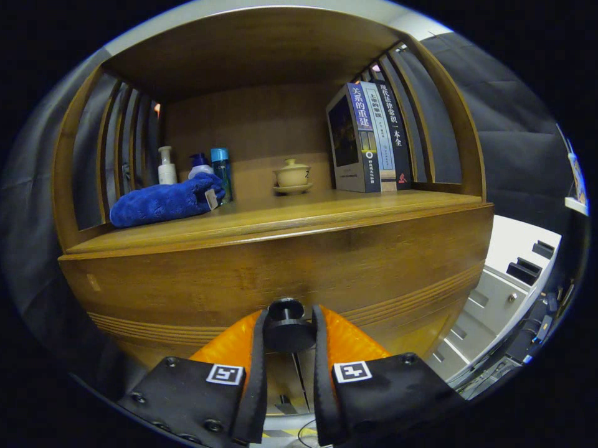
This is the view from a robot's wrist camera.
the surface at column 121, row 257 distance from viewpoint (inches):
5.4
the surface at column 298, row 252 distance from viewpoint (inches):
6.4
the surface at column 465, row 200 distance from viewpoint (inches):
7.4
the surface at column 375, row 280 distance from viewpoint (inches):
7.1
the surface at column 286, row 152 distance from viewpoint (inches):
20.0
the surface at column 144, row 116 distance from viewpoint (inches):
12.0
